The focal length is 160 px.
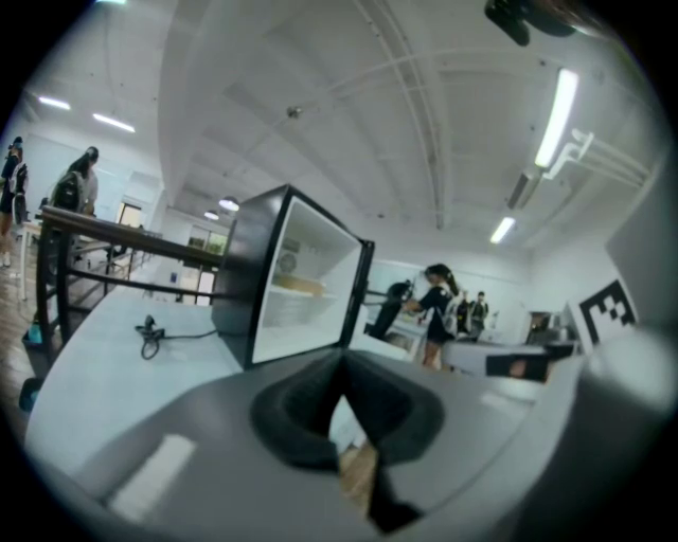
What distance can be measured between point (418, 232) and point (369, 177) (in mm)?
2411

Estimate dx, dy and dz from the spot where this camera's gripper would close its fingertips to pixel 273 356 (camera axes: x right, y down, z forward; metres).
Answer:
(-0.175, 0.162, 0.248)

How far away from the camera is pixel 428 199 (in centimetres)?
322.5

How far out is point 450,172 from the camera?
2.129 meters

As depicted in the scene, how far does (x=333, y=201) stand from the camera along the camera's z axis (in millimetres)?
4336

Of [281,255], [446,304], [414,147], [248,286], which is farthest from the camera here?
[414,147]

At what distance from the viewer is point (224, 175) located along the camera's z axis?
3.367m

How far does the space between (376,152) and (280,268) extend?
290.6 cm

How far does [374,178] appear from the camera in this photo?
3.078m

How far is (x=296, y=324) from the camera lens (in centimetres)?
64.1

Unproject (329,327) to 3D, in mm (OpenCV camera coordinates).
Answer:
(-41, 229, 620)

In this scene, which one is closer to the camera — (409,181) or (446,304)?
(446,304)

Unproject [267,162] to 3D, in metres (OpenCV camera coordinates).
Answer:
(-1.605, -2.406, 2.956)

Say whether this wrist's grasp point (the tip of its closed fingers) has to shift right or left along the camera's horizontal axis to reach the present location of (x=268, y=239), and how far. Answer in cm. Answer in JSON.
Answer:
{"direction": "left", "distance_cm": 15.6}

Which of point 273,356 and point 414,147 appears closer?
point 273,356

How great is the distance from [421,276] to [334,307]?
14.718ft

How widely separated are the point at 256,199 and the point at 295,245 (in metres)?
0.228

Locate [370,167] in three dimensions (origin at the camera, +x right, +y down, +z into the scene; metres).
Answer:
(0.590, -2.026, 2.783)

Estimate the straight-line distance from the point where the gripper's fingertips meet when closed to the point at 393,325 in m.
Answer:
1.483

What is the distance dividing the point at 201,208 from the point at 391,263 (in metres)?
6.381

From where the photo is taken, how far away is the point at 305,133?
218.1 cm

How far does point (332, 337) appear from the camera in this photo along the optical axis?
599mm

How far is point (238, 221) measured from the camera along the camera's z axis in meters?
0.448

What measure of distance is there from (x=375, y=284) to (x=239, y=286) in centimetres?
492.6

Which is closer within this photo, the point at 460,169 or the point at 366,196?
the point at 460,169

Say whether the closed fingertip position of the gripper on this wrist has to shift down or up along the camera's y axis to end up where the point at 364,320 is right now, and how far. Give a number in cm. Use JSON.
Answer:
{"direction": "down", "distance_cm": 15.7}

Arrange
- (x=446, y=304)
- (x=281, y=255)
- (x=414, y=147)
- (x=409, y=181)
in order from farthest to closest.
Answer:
1. (x=409, y=181)
2. (x=414, y=147)
3. (x=446, y=304)
4. (x=281, y=255)
